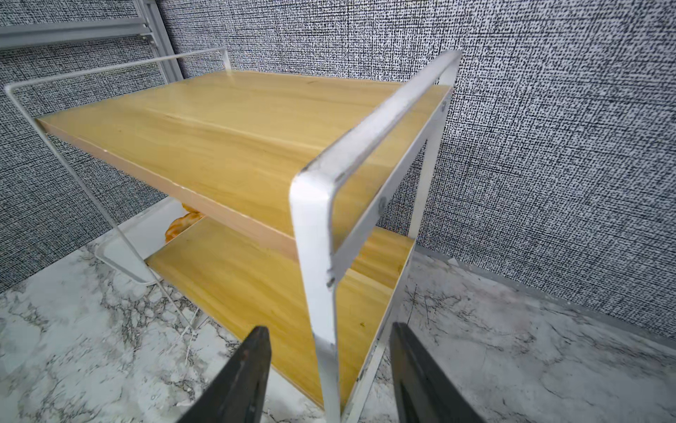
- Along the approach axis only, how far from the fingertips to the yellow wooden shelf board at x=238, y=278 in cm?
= 14.9
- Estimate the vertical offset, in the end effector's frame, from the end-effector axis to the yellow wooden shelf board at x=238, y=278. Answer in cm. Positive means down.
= 10.8
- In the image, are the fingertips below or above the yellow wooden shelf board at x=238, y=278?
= below
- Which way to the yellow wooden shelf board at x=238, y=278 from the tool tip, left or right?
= left
